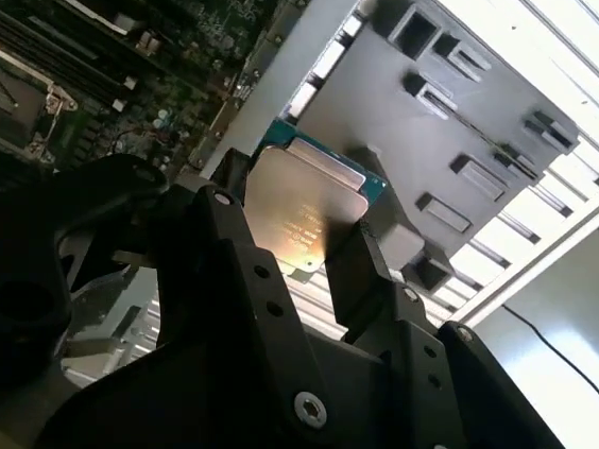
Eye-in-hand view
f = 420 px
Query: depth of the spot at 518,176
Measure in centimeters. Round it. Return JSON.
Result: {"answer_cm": 40}
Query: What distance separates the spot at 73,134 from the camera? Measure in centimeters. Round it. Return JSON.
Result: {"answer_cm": 34}
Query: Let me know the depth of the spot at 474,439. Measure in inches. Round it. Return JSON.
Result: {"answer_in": 4}
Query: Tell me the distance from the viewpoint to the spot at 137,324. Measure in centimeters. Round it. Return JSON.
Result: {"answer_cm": 28}
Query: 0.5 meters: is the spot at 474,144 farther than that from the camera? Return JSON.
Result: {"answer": false}
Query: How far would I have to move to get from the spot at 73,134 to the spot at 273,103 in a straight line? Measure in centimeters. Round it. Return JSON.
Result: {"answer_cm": 23}
